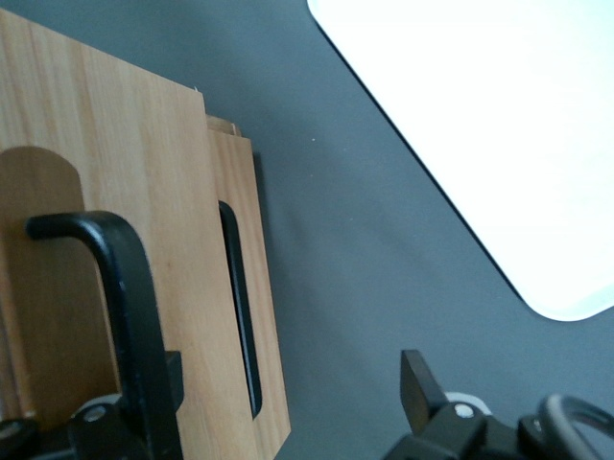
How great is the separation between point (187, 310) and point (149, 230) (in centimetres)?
4.9

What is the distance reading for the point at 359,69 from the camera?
0.34 m

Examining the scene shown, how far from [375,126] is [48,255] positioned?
286 mm

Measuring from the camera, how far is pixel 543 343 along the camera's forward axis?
0.32 m

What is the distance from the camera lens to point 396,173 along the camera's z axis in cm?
34.4

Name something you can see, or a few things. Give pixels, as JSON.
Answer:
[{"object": "thin black wire handle", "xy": [129, 317]}]

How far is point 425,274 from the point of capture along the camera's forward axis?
1.140ft

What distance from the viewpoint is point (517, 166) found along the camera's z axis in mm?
309

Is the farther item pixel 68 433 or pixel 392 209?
pixel 392 209

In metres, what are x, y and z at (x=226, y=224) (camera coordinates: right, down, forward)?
(-0.060, -0.004, 0.261)

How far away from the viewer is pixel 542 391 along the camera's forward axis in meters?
0.33

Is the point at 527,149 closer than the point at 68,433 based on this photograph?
No

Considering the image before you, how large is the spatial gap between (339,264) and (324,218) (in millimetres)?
50

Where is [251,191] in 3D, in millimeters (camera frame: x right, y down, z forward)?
(-58, -38, 358)

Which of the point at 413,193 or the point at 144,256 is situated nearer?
the point at 144,256

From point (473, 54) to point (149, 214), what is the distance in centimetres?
28.8

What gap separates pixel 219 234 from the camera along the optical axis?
23.5 cm

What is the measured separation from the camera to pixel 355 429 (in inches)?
15.47
